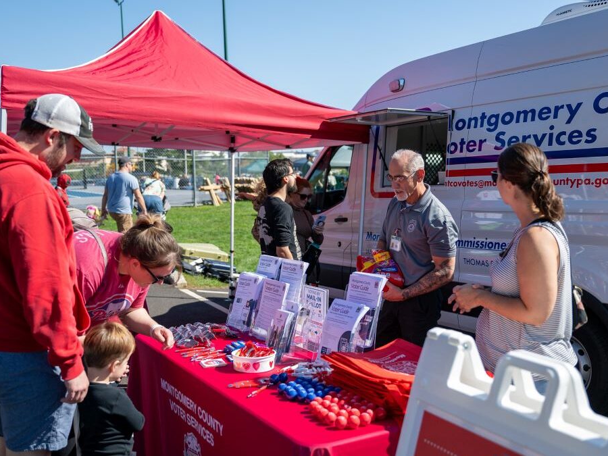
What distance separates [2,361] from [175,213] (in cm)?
1742

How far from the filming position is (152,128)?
6.76 m

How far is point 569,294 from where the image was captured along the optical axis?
1.92 metres

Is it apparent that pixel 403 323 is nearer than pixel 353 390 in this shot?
No

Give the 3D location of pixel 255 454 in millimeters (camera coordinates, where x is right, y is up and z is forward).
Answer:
(-162, -765, 1962)

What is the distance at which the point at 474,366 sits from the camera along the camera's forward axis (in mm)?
1361

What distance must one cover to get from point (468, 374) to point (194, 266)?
8348 mm

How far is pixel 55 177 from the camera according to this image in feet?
7.34

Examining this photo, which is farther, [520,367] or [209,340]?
[209,340]

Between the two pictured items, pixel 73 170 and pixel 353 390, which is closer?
pixel 353 390

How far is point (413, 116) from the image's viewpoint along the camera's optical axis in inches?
185

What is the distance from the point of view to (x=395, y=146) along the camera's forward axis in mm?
5132

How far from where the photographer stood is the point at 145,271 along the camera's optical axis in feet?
7.97

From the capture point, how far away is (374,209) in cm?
521

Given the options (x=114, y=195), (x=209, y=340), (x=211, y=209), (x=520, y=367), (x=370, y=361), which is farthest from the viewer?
(x=211, y=209)

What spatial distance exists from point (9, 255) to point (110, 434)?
922 mm

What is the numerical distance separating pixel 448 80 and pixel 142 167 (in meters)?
18.1

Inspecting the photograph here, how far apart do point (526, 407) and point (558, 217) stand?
2.86ft

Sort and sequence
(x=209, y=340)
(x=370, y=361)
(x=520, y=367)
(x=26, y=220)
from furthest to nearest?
1. (x=209, y=340)
2. (x=370, y=361)
3. (x=26, y=220)
4. (x=520, y=367)

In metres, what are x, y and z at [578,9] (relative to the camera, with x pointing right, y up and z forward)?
(1.99, 1.58, 4.06)

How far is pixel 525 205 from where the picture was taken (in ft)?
6.40

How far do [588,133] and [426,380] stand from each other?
9.08 ft

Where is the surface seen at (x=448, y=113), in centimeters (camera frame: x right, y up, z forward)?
(114, 91, 448)
